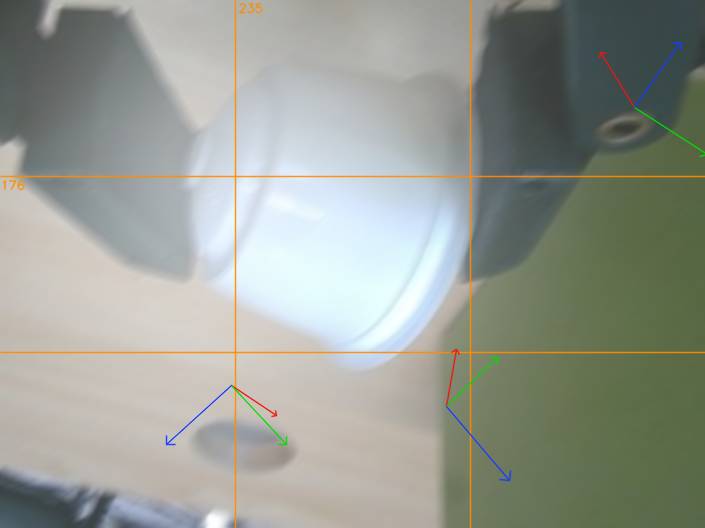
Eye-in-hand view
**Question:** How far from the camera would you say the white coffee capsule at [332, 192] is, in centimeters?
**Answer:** 8.4

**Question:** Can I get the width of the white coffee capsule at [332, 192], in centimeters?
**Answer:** 4.3

